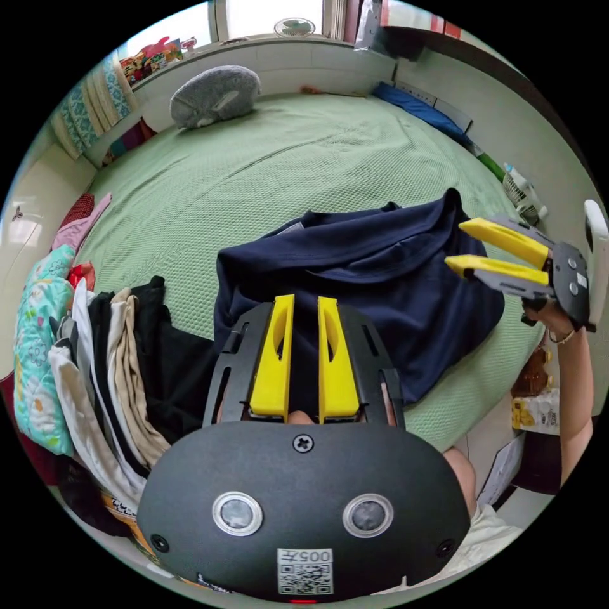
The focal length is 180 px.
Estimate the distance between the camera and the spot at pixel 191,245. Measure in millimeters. ~276mm
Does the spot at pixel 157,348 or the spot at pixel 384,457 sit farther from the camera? the spot at pixel 157,348
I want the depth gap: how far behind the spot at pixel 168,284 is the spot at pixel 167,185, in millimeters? ~87mm
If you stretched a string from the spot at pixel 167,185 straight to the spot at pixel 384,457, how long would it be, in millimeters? ~665mm
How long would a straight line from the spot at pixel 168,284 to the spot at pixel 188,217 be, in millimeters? ~152mm
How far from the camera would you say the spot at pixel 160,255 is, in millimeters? ~273mm
